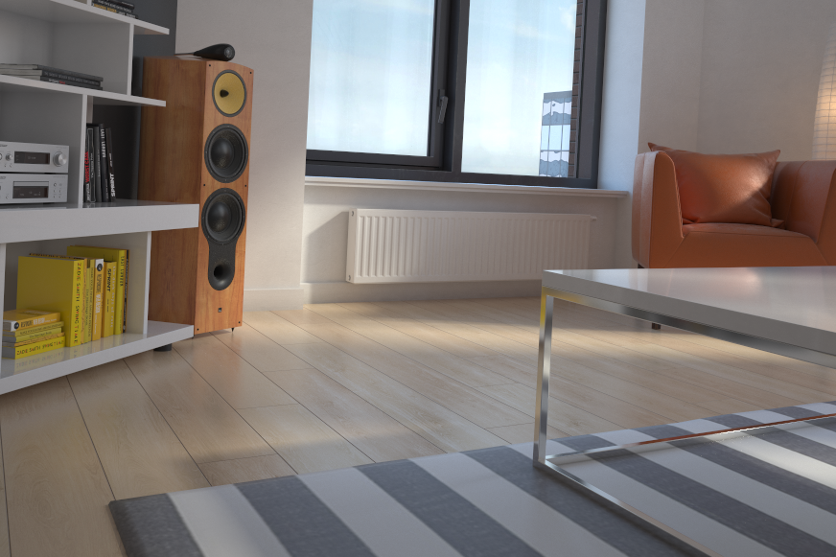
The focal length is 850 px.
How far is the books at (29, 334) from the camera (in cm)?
242.7
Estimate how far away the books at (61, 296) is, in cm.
258.2
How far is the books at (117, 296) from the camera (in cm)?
275.2
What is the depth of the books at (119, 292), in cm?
278.0
